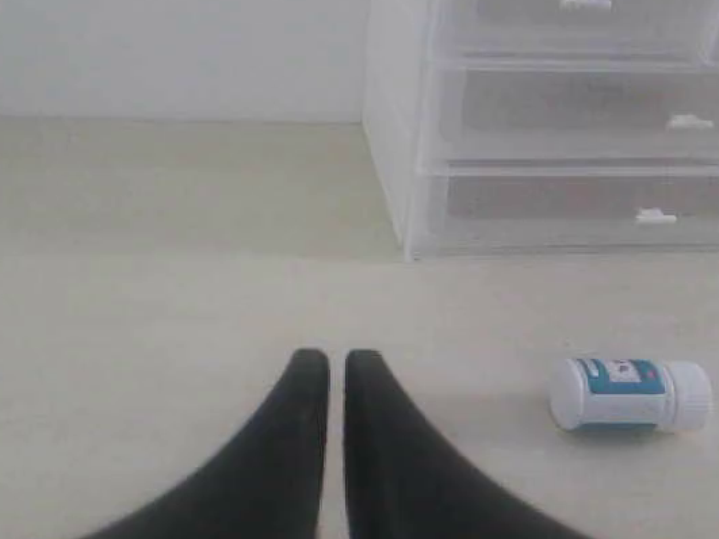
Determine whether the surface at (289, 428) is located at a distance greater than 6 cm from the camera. yes
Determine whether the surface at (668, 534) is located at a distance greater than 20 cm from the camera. yes
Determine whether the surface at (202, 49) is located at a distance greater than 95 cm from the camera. no
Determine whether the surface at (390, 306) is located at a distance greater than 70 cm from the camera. no
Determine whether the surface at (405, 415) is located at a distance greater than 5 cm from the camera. yes
